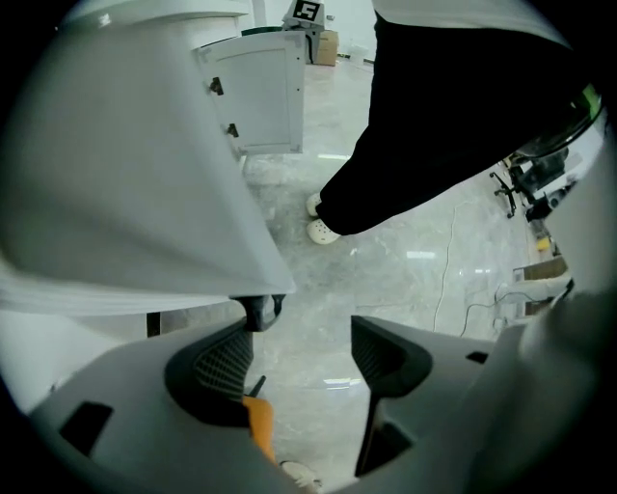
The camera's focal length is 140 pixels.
If I drew a straight line from the spot at 395,262 to the spot at 396,263, how long would it be? Use inches.
Answer: 0.3 inches
How far are the spot at 315,183 and the spot at 292,222 from each other? Use inches.
Answer: 10.6 inches
In three-dimensional space, how far apart are the spot at 317,289 and the spot at 409,235? Use inches.
Answer: 23.6 inches
Estimate depth: the spot at 395,262. Use inches.
Answer: 27.0 inches
What is the depth value of the spot at 292,222? Use inches.
Answer: 28.0 inches
How do the spot at 317,289 and the spot at 315,183 compare, which is closer to the camera?
Answer: the spot at 317,289
Give the depth of the spot at 409,235 relative to the camera. Use inches.
Answer: 28.7 inches
